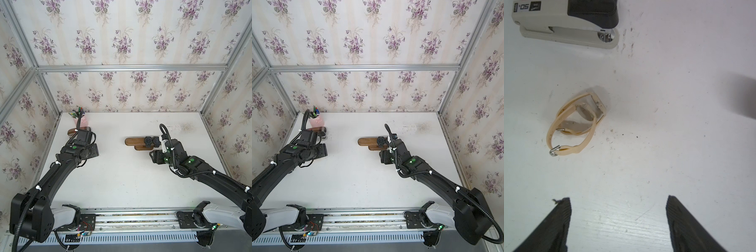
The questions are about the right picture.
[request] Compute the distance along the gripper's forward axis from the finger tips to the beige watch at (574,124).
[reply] About 13.6 cm, forward only.
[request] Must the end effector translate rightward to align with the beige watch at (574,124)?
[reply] no
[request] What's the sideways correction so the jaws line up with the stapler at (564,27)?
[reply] Roughly 8.6 cm to the left.
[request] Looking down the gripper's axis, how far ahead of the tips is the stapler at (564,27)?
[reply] About 19.8 cm.
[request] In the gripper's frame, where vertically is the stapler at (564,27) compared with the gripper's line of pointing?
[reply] 11.4 cm up in the wrist view.
